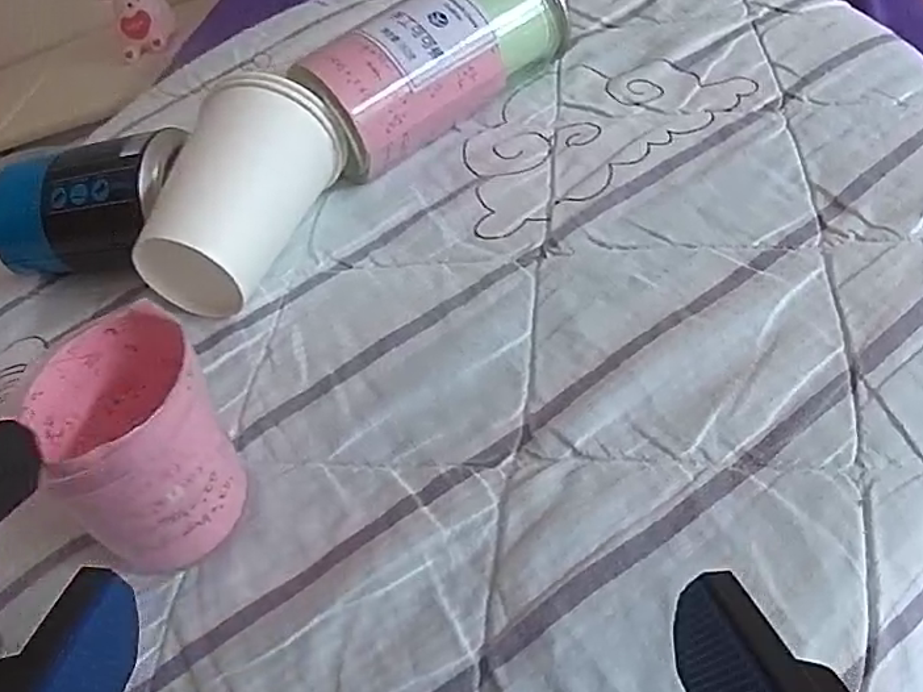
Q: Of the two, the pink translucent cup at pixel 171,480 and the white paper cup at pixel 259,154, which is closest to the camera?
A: The pink translucent cup
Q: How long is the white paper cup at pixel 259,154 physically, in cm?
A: 11.1 cm
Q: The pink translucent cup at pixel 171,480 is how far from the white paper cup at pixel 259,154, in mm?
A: 159 mm
